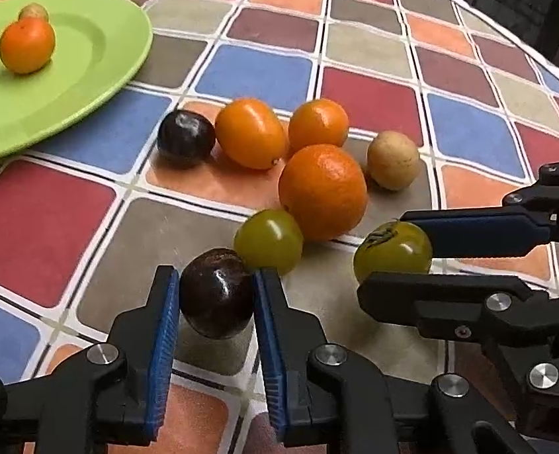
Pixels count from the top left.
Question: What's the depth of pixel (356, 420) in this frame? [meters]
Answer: 0.067 meters.

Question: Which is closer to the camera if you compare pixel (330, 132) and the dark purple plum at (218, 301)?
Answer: The dark purple plum at (218, 301).

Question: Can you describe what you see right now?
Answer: I see small round orange, green, tan and dark fruits on a colourful tiled surface, with a green plate in the corner and black gripper fingers in front, one pair around a dark fruit and another beside a green one.

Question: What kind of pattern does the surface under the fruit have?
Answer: It has a grid of multicoloured tiles separated by pale lines.

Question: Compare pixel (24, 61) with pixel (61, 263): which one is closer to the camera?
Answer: Pixel (61, 263).

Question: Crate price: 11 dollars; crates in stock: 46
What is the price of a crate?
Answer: 11 dollars

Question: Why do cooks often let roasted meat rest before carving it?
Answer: Resting helps the meat hold on to its juices when it is cut.

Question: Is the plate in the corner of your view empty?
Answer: No, there is orange fruit on the plate.

